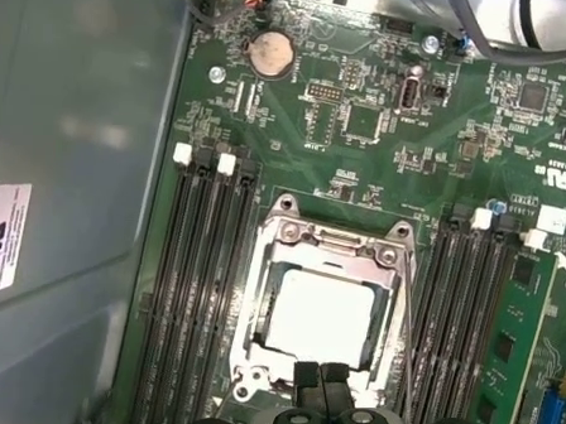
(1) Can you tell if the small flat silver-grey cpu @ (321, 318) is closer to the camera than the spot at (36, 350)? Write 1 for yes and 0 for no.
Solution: 0
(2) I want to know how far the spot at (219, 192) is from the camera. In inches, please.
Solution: I'd estimate 9 in.
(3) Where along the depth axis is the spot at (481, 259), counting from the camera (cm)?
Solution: Around 23 cm.
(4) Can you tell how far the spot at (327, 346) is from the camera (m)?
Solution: Its depth is about 0.23 m.
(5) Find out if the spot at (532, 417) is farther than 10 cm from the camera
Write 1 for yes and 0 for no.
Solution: 1
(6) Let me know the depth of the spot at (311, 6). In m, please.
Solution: The camera is 0.23 m from the spot at (311, 6).
